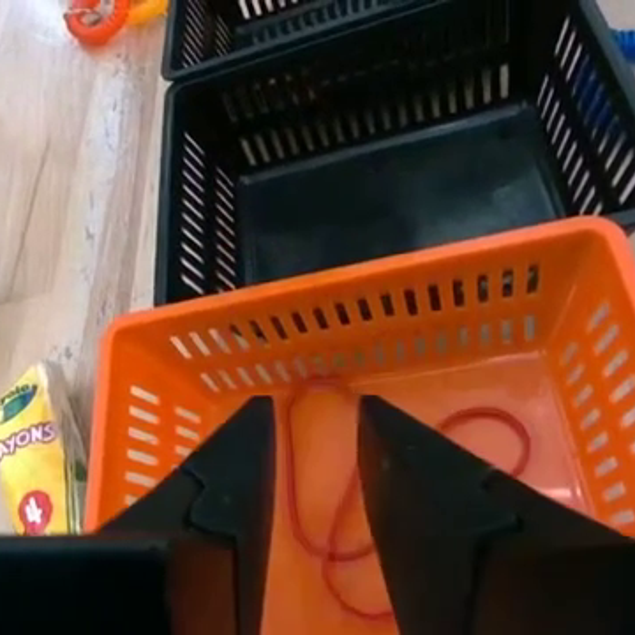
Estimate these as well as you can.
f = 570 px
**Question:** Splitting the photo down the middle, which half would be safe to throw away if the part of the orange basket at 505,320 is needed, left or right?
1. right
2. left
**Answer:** 2.

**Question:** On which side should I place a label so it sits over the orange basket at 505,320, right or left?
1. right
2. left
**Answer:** 1.

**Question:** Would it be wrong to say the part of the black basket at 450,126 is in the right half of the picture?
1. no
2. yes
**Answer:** 1.

